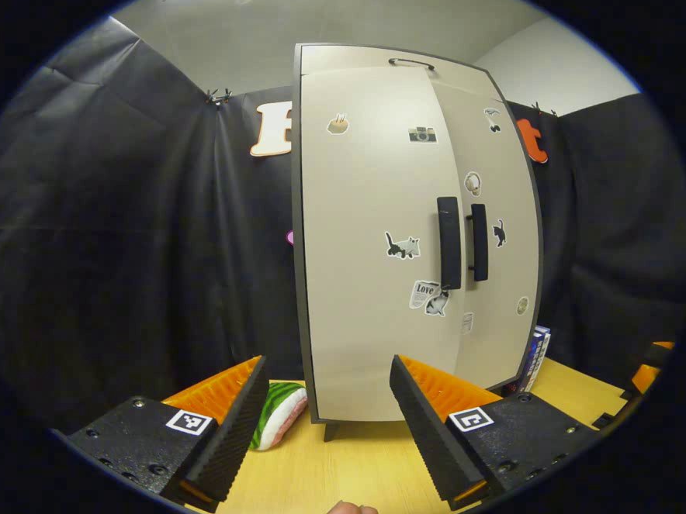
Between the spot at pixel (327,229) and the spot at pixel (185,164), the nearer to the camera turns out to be the spot at pixel (327,229).
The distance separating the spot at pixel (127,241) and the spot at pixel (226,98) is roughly 85.8 cm.
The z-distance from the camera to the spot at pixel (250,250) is 83.8 cm.
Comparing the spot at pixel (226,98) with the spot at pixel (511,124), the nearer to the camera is the spot at pixel (511,124).
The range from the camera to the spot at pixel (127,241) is 40.9 cm.
